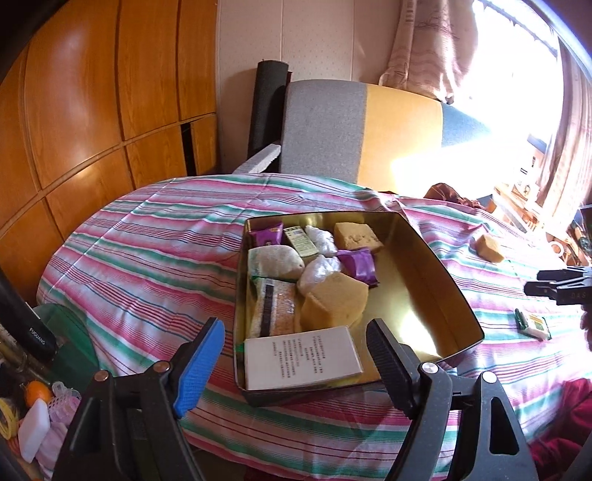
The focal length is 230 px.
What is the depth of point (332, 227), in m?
0.391
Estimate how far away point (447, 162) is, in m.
0.833
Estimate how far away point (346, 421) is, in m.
0.178
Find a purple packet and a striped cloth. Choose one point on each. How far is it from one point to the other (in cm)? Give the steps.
Purple packet: pixel (270, 236), depth ~ 35.3 cm
Striped cloth: pixel (148, 268), depth ~ 33.9 cm
Gap in the image plane ~ 22.2 cm
Depth gap = 35.3 - 33.9 = 1.4 cm
Distance = sqrt(gap in the image plane**2 + depth gap**2) = sqrt(22.2**2 + 1.4**2) = 22.2 cm
